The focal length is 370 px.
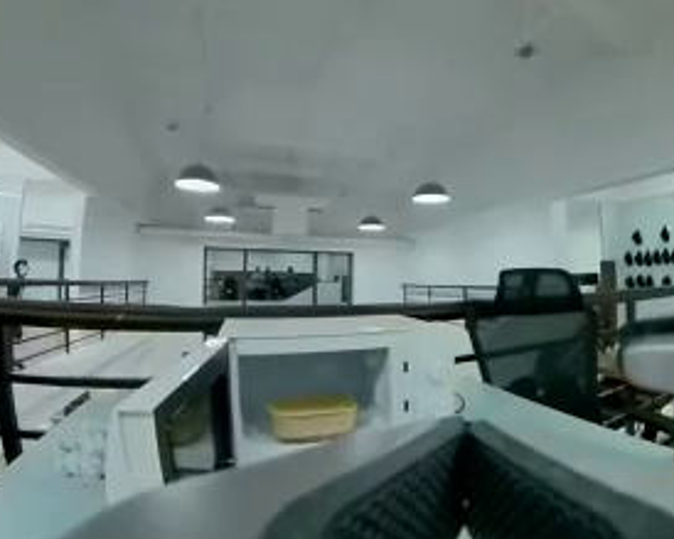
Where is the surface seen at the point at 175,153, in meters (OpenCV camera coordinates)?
(-2.698, -1.804, 6.122)

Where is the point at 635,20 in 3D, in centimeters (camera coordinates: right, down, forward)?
(267.2, -244.5, 228.7)

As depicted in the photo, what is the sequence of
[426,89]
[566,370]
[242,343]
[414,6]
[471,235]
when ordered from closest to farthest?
[242,343]
[566,370]
[414,6]
[426,89]
[471,235]

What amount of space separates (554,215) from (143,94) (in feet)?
19.211

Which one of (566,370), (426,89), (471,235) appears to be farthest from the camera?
(471,235)

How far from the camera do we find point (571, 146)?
3700mm

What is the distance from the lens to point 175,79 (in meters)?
4.275

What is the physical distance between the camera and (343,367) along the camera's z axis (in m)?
0.861

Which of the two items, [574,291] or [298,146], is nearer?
[574,291]

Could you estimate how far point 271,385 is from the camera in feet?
2.816

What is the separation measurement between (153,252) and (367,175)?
419.7 centimetres

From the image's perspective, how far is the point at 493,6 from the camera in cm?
267.6

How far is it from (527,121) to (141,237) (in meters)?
6.938

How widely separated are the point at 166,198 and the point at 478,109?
5786 mm

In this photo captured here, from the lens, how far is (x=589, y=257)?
467.2 centimetres

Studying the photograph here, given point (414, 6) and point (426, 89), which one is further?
point (426, 89)

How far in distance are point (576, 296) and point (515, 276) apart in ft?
0.839

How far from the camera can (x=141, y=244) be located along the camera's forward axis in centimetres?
712.3

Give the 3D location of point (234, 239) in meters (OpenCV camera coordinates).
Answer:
(-1.838, -0.511, 6.970)

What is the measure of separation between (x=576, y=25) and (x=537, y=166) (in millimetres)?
1998

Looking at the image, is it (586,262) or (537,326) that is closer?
(537,326)

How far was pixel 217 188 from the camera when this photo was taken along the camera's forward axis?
455.8 centimetres

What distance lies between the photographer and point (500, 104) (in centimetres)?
430.1
